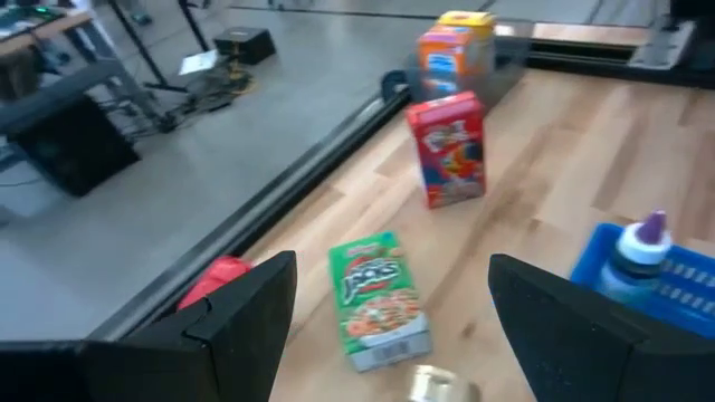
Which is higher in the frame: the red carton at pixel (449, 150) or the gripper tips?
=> the red carton at pixel (449, 150)
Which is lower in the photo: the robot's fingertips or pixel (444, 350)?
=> pixel (444, 350)
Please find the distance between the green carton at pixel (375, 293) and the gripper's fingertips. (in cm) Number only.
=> 23.9
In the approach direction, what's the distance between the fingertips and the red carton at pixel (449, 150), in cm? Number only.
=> 29.5
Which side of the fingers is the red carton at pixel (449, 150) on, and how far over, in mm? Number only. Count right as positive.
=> 86
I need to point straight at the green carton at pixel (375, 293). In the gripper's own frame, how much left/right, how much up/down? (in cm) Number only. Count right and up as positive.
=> (0.4, -14.0)
